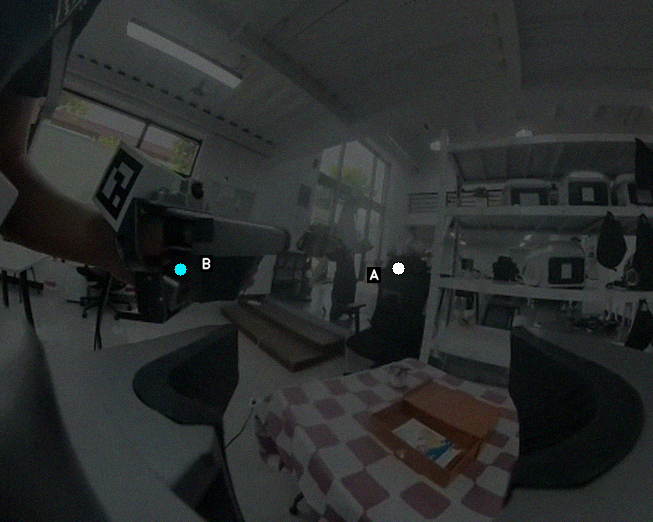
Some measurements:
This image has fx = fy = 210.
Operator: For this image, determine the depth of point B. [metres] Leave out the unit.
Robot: 0.20
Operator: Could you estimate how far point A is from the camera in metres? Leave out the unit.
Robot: 1.87
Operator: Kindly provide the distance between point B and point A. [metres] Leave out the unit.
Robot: 1.85
